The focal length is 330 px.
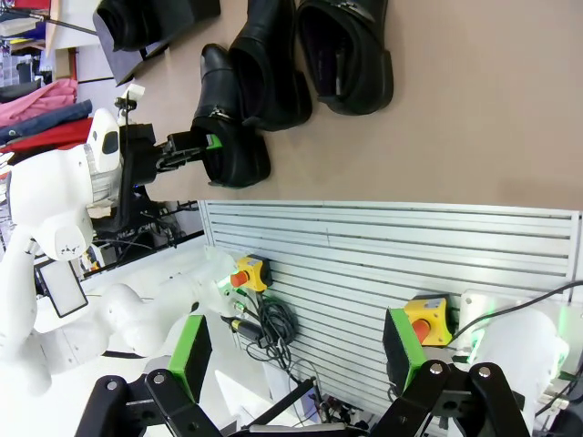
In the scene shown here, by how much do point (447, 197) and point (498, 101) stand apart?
129mm

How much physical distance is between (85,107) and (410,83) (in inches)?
79.00

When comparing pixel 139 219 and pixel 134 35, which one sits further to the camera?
pixel 139 219

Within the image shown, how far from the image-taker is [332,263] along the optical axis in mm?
721

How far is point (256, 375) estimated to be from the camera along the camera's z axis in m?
1.059

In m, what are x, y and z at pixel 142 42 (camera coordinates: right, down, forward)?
(-0.300, -0.372, 0.552)

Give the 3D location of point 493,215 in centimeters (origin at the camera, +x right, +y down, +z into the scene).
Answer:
(31.0, -1.7, 44.3)

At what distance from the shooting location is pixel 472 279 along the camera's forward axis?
497 millimetres

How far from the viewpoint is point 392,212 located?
0.575m

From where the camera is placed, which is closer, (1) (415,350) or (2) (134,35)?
(1) (415,350)

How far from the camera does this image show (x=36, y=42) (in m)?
3.759

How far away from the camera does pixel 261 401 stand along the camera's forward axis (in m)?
0.913

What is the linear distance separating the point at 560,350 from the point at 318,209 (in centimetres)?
53.9

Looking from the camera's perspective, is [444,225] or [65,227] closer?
[65,227]

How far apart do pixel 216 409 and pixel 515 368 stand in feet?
3.836

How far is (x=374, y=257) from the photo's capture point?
635 millimetres

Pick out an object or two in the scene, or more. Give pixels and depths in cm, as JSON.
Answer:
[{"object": "ribbed grey panel", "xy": [410, 256], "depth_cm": 57.5}]

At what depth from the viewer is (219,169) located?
0.534m
